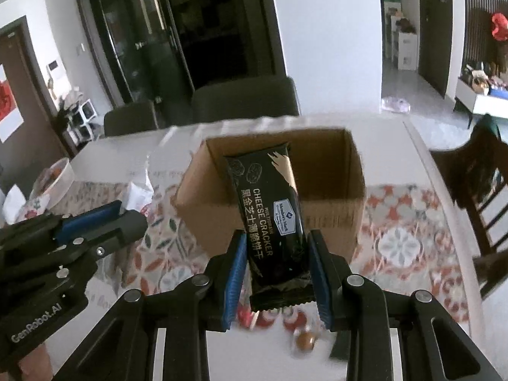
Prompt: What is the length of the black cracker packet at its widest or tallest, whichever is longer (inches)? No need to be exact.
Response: 3 inches.

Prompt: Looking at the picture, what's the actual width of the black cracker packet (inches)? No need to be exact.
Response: 1 inch.

